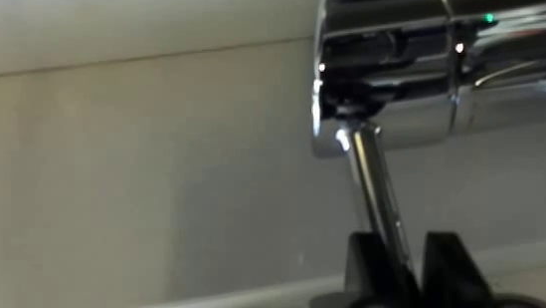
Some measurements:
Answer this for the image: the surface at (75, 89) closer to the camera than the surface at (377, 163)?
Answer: Nope
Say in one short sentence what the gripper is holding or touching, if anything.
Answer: The dark gripper fingers are at the lower end of a slim chrome rod, and seem to be touching it.
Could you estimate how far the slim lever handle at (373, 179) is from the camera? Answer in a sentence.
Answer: The distance from the camera to the slim lever handle at (373, 179) is 188mm.
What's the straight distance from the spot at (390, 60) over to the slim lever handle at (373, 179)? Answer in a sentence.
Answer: The 3D distance between the spot at (390, 60) and the slim lever handle at (373, 179) comes to 32mm.
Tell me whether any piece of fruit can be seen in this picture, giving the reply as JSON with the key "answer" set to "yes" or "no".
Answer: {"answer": "no"}
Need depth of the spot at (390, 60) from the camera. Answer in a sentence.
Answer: The distance between the lens and the spot at (390, 60) is 192mm.
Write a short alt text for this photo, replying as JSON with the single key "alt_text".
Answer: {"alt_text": "Blurry close-up of a shiny chrome fixture with a slim rod reaching down to dark gripper fingers, against a pale wall"}
